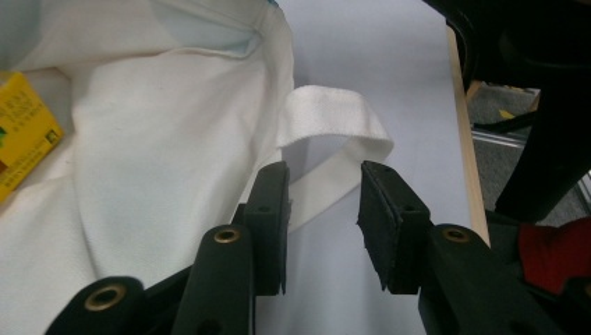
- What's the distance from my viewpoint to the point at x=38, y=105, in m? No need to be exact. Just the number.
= 0.16
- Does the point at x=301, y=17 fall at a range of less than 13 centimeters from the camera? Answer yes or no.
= No
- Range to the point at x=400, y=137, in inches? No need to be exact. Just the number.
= 8
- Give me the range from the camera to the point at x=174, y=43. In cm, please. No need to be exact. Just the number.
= 21
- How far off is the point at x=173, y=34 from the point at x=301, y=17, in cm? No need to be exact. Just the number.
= 15
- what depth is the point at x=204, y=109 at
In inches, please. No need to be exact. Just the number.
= 7
